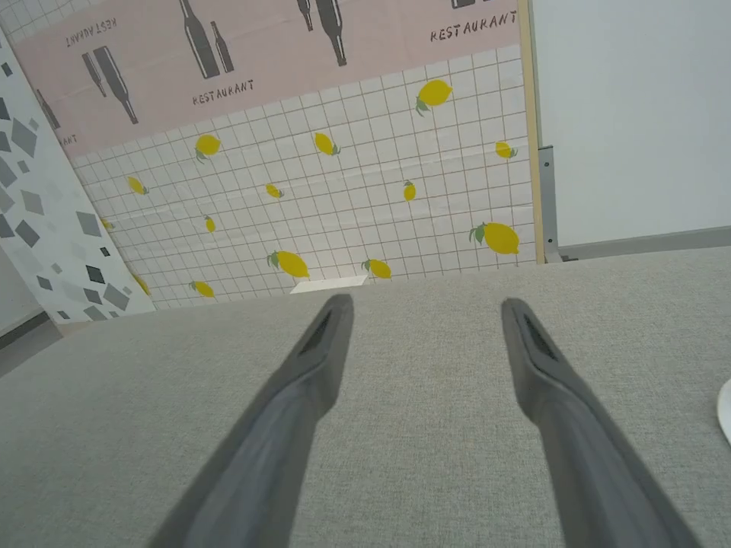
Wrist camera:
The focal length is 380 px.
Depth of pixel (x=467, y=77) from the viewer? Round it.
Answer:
77 cm
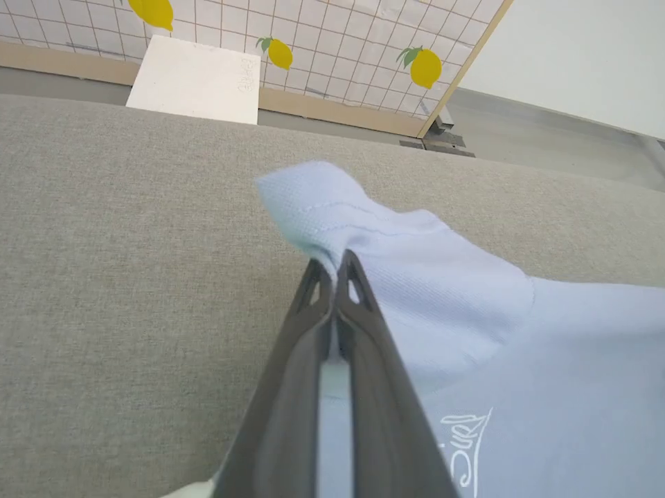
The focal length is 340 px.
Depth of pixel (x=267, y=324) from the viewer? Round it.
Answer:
21 cm
